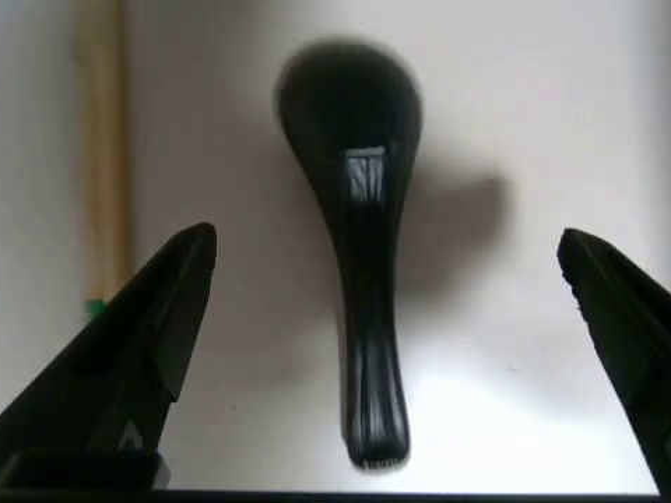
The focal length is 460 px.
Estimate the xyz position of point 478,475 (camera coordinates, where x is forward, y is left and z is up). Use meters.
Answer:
(0.186, -0.060, -0.094)

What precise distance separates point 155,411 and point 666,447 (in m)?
0.096

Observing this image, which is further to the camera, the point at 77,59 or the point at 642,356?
the point at 77,59

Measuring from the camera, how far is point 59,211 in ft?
0.559

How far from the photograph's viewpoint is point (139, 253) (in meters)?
0.171

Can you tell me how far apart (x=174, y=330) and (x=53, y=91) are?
122mm

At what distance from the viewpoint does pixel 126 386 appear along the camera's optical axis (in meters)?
0.077

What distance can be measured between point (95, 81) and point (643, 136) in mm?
204

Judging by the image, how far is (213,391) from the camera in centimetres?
17.8

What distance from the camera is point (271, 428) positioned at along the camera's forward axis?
0.180m

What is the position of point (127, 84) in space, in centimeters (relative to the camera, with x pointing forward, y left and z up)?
(16.6, 7.4, 6.0)

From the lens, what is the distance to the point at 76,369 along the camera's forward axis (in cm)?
7.8

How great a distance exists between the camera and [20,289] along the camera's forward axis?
0.556ft

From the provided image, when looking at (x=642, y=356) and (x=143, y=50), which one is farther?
(x=143, y=50)

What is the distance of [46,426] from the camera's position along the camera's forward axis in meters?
0.069

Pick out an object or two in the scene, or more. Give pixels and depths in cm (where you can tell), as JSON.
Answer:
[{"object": "spoon", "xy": [359, 280]}, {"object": "chopsticks", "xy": [101, 140], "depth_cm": 16.3}]

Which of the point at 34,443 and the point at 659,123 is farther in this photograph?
the point at 659,123
